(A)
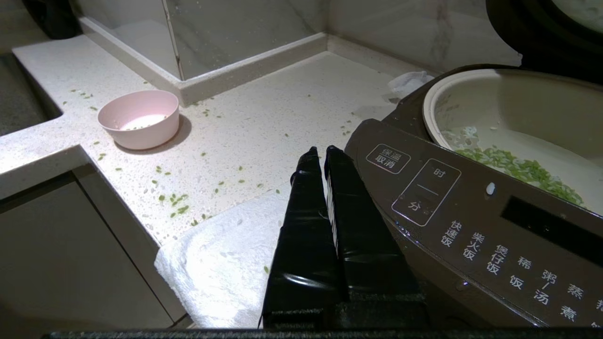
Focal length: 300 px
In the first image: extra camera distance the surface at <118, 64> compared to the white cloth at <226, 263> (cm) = 32.5
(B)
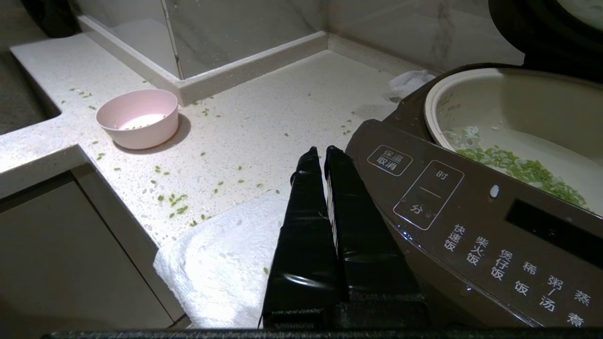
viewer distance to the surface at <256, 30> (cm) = 57.7
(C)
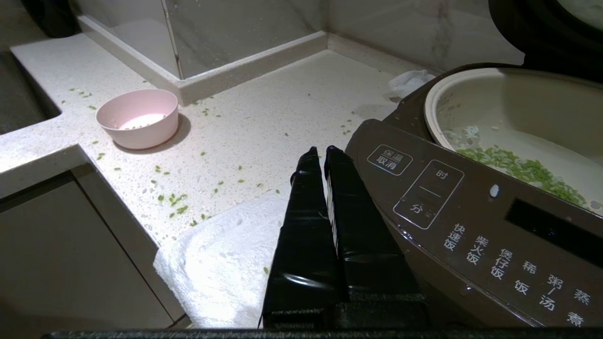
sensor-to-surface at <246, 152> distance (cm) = 41.5
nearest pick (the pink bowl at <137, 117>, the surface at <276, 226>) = surface at <276, 226>
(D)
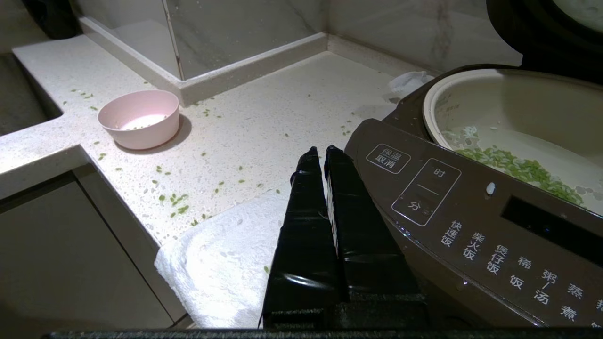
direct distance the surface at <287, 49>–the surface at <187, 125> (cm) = 27.9
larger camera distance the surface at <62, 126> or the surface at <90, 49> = surface at <90, 49>
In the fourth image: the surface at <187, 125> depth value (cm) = 46.8
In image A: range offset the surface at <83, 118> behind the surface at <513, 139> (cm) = 16.5
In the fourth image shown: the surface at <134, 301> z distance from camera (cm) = 76.5
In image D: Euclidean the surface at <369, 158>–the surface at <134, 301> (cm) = 82.3
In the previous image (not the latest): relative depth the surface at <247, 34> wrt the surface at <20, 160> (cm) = 12.9
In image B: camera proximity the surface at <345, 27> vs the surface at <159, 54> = surface at <159, 54>
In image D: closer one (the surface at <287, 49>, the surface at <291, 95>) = surface at <291, 95>
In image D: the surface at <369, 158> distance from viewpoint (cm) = 18.0
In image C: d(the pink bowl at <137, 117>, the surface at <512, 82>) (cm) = 51.5
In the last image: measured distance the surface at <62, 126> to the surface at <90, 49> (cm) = 30.5
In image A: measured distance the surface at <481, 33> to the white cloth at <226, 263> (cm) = 55.9
